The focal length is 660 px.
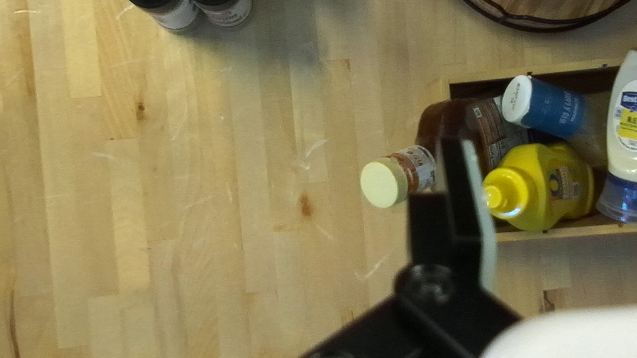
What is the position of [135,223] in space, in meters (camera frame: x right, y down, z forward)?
(-0.165, 0.040, 0.626)

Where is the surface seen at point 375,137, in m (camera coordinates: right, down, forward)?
(0.055, -0.039, 0.622)

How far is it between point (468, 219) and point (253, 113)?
507mm

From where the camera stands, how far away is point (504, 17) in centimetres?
59.2

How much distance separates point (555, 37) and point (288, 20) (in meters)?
0.258

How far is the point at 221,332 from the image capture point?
2.067 ft

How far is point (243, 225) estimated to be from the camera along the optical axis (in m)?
0.626

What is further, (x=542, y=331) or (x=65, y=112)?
(x=65, y=112)

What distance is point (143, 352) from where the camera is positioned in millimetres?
631

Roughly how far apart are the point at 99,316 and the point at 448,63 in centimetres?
39.7

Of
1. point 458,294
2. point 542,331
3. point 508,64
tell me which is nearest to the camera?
point 542,331

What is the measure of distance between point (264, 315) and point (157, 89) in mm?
231

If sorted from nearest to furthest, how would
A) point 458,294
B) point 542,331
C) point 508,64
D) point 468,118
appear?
point 542,331
point 458,294
point 468,118
point 508,64

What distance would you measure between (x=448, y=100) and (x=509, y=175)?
8.1 cm

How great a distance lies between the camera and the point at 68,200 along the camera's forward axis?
626mm

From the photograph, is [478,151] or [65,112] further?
[65,112]

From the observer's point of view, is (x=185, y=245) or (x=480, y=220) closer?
(x=480, y=220)

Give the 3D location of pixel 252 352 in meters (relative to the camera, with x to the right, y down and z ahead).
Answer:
(-0.059, 0.161, 0.631)

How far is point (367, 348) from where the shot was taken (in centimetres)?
11.0

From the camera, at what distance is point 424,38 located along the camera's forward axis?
0.618m

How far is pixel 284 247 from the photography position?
62.7 cm

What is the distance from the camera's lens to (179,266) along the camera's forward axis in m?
0.628

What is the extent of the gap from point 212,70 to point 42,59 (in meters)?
0.150
